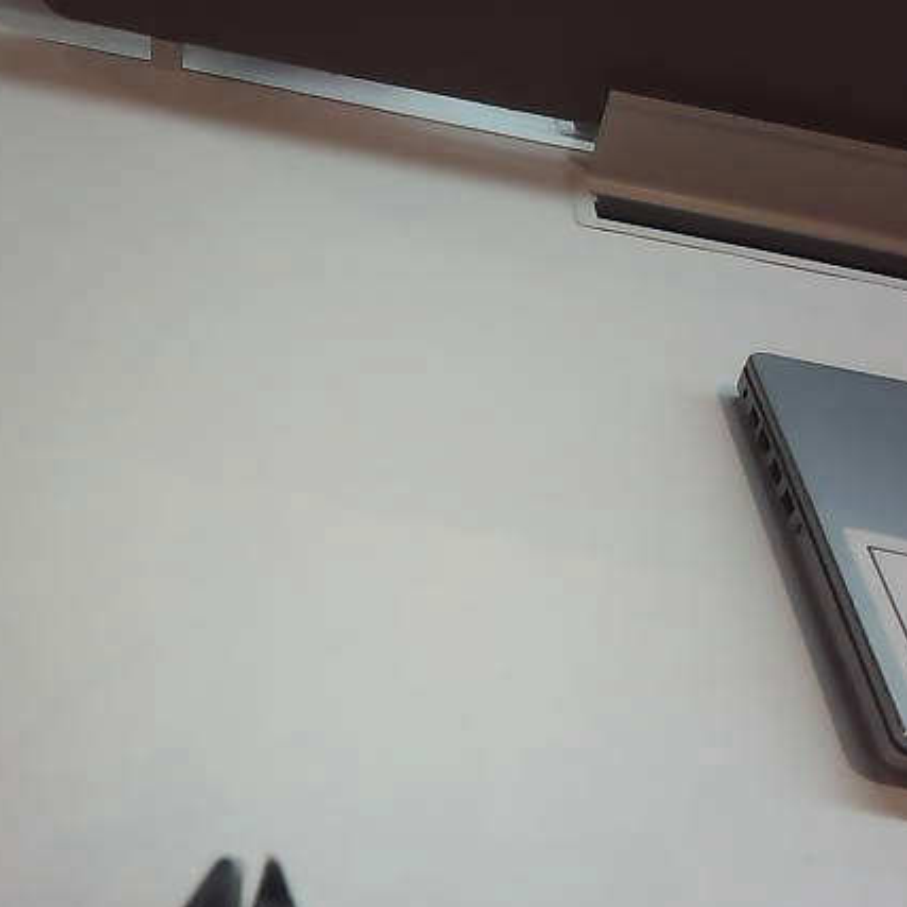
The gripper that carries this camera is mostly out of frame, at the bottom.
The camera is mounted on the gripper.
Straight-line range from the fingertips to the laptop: 363 millimetres.
